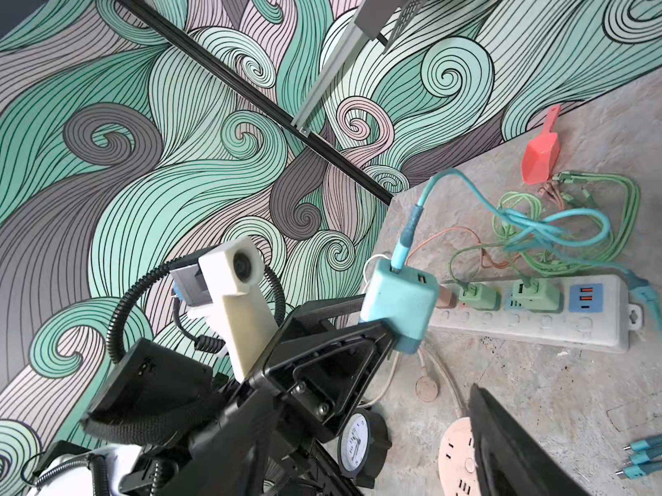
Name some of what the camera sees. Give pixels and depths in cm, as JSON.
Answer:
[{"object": "power strip", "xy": [530, 331], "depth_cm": 33.3}]

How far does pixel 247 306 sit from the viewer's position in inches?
7.99

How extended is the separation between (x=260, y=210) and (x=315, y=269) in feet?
0.748

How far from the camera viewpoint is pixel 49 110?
67.4 centimetres

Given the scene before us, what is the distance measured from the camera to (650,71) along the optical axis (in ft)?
1.240

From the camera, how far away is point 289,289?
0.837m

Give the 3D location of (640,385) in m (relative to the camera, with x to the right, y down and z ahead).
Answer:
(0.311, 0.131, 0.243)

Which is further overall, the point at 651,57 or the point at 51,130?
the point at 51,130

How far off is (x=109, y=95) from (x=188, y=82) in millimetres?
173

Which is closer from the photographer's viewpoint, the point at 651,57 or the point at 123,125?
the point at 651,57

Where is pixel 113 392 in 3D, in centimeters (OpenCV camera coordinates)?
(-13.5, 8.5, 19.8)

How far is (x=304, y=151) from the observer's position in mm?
908

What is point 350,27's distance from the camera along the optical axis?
1.787 ft

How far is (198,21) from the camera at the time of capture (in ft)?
2.387

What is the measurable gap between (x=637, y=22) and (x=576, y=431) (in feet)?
1.774

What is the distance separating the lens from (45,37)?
0.687 metres

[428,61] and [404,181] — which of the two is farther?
[404,181]

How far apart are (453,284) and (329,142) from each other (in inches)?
24.03
